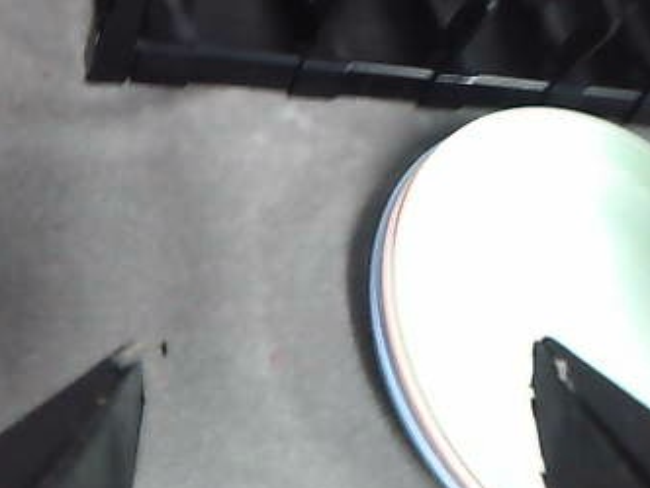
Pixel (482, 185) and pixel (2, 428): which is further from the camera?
pixel (482, 185)
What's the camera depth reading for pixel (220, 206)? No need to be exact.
around 0.37 m
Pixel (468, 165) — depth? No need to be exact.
around 0.41 m
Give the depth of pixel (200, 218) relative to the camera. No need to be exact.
around 0.36 m
